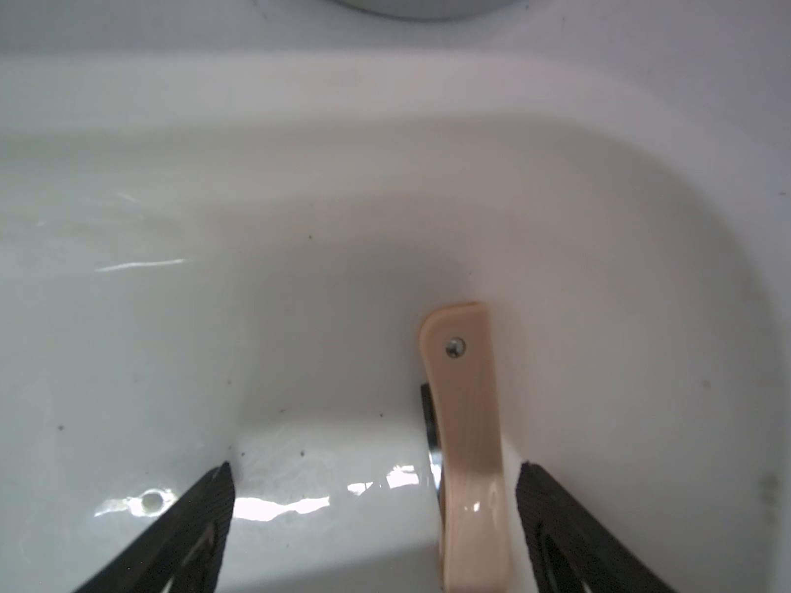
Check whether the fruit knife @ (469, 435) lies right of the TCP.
Yes
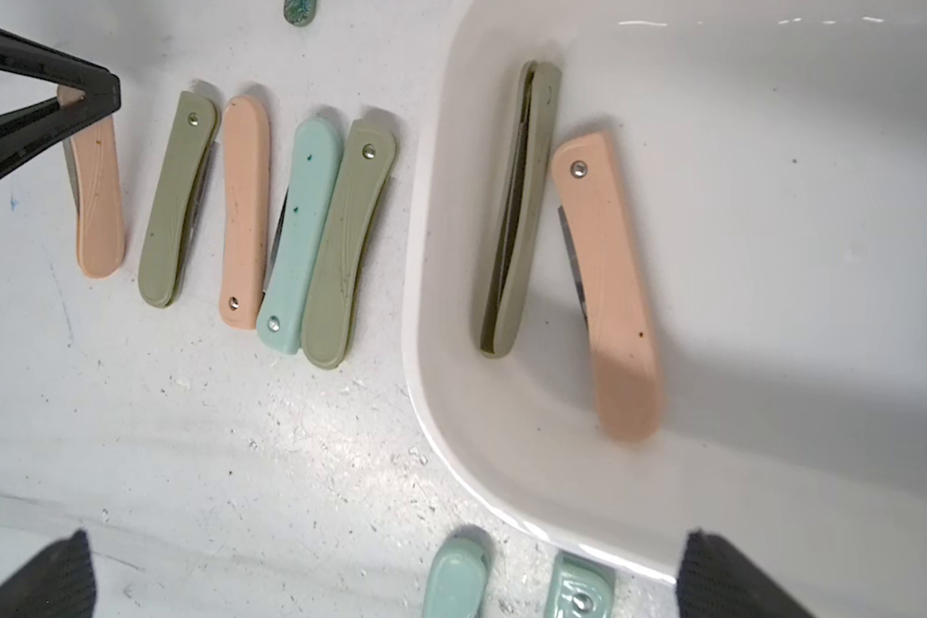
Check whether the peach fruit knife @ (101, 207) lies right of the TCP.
No
